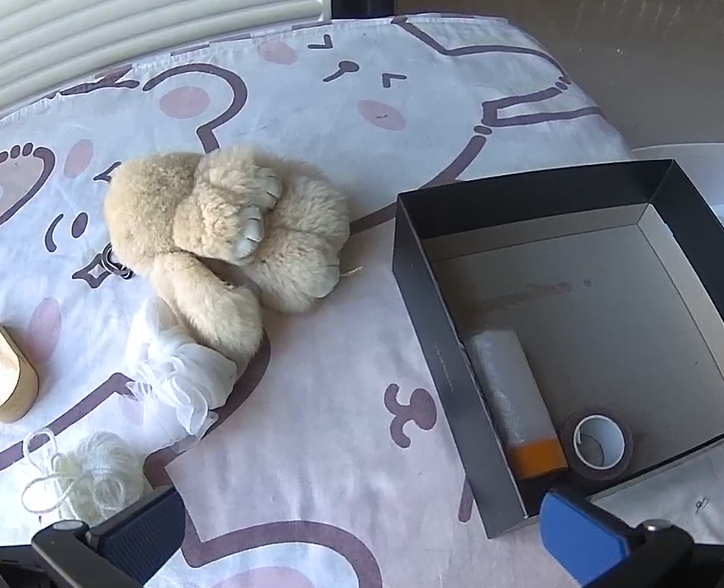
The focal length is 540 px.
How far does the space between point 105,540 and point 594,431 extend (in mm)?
247

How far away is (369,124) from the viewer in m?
0.426

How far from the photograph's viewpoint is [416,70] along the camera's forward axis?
0.471m

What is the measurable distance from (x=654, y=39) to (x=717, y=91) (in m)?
0.177

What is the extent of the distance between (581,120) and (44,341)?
0.463m

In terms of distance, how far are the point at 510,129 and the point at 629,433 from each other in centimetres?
27.1

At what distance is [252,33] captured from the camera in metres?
0.487

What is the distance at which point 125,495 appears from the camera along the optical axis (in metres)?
0.244

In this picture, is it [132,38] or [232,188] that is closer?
[232,188]

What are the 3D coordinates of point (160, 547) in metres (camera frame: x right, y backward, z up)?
(-0.048, -0.111, -0.058)

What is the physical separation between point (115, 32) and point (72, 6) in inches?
2.19

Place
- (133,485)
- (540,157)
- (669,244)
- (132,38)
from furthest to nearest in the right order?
1. (132,38)
2. (540,157)
3. (669,244)
4. (133,485)

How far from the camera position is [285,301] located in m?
0.311

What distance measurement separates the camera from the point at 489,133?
422 millimetres

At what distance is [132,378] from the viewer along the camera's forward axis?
0.305 metres

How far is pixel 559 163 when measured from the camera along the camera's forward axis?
15.89 inches

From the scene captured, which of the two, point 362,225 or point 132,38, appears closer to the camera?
point 362,225

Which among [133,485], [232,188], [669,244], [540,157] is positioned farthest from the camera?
[540,157]

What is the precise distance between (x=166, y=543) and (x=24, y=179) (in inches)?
16.99

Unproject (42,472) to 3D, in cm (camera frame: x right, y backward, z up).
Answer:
(-15.8, -22.1, -8.3)

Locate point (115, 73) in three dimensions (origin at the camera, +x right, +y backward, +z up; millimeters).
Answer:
(-244, -472, 230)

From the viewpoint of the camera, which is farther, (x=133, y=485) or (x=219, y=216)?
(x=219, y=216)

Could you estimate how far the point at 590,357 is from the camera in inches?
12.19
